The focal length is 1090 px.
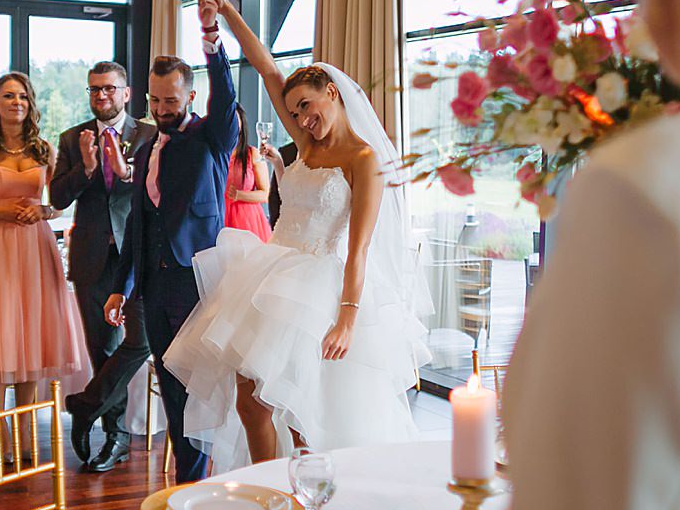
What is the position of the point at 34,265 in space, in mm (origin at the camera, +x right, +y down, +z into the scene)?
(-1286, 45, 4473)

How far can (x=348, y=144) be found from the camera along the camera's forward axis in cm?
349

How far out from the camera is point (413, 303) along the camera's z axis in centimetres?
353

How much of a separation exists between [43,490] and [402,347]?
1.92 m

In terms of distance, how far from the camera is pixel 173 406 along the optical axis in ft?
13.3

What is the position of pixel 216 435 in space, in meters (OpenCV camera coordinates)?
(-0.41, 0.60, 3.60)

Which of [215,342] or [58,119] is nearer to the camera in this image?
[215,342]

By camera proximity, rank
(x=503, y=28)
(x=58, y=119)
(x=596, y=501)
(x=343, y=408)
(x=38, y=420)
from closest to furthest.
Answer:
1. (x=596, y=501)
2. (x=503, y=28)
3. (x=343, y=408)
4. (x=38, y=420)
5. (x=58, y=119)

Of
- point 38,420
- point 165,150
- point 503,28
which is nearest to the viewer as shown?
point 503,28

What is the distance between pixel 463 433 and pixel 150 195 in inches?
110

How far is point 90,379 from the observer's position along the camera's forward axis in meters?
4.82

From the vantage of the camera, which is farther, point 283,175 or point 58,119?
point 58,119

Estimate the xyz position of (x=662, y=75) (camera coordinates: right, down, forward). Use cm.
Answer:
(41, -23, 143)

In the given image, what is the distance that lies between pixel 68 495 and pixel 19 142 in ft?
5.02

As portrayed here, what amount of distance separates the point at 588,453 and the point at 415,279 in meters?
2.89

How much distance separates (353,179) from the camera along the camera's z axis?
11.2 feet

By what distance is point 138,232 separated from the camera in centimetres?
418

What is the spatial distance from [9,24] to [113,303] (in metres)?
4.68

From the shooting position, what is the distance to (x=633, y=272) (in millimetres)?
681

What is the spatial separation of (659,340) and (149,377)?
435 centimetres

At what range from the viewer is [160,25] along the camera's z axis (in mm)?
8171

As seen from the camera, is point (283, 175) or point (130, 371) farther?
point (130, 371)

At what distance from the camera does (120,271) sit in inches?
171
